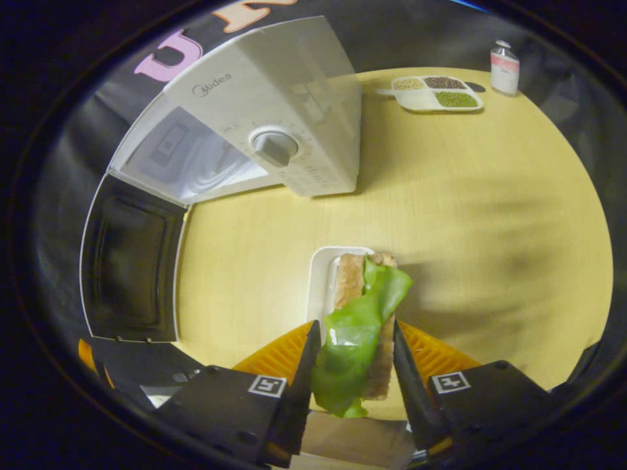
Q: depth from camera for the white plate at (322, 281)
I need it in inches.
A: Around 8.8 inches.
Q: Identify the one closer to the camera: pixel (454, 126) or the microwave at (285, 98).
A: The microwave at (285, 98) is closest.
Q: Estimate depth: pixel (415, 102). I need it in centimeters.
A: It's roughly 25.8 centimeters from the lens.
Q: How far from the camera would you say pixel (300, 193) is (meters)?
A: I'd estimate 0.261 meters.
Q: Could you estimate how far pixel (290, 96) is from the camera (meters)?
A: It's 0.117 meters away.
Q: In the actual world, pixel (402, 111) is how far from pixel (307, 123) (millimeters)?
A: Looks like 236 millimeters.
